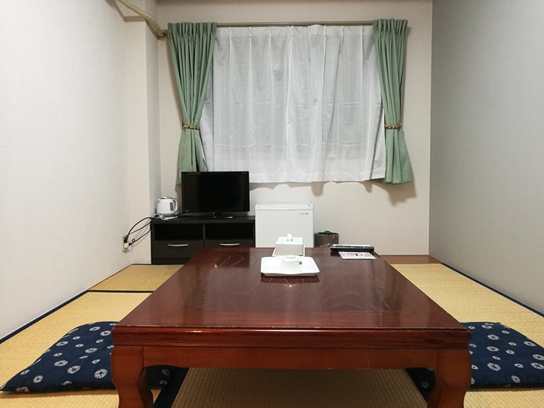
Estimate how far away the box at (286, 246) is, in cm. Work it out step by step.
Edges: (274, 246), (304, 246)
True size ≈ 14.1 cm
Size in the image = 304 - 274 = 30 px
Focal length ≈ 420 px
Depth = focal length * true size / size in the image = 420 * 14.1 / 30 = 197.4 cm
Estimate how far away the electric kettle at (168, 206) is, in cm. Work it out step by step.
Edges: (156, 206), (178, 206)
True size ≈ 19.5 cm
Size in the image = 178 - 156 = 22 px
Depth = focal length * true size / size in the image = 420 * 19.5 / 22 = 372.3 cm
